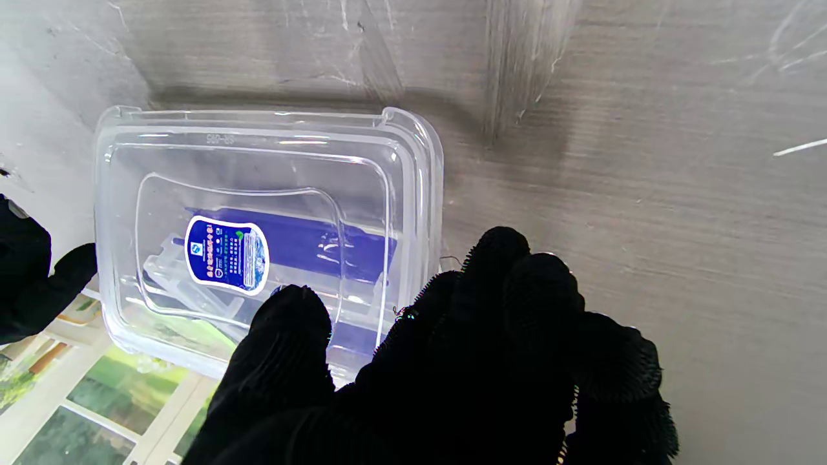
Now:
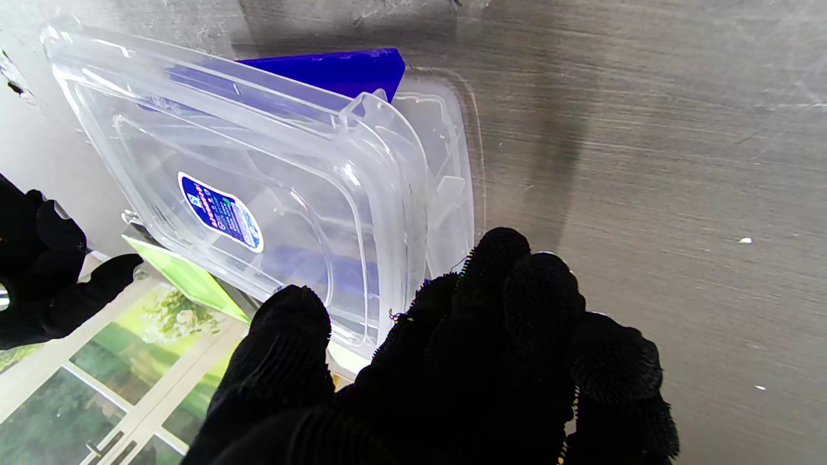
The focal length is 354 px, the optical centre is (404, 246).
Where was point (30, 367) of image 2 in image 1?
[27, 408]
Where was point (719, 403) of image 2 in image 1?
hidden
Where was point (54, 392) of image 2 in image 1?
[58, 432]
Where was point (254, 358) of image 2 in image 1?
on the gripper
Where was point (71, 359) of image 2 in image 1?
[68, 397]
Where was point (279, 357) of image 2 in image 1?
on the gripper
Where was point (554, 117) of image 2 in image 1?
hidden
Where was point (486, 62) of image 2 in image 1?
[445, 225]
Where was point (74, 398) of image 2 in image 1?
[80, 435]
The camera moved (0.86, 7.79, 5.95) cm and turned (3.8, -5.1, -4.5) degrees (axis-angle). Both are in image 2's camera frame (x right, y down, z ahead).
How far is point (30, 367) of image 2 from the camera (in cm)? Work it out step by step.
In image 1: (27, 408)
Lens distortion: too large to triangulate
Depth by eye ≈ 67.3 cm
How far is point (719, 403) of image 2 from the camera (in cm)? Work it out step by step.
In image 1: hidden, so can't triangulate
Depth by eye ≈ 23.1 cm
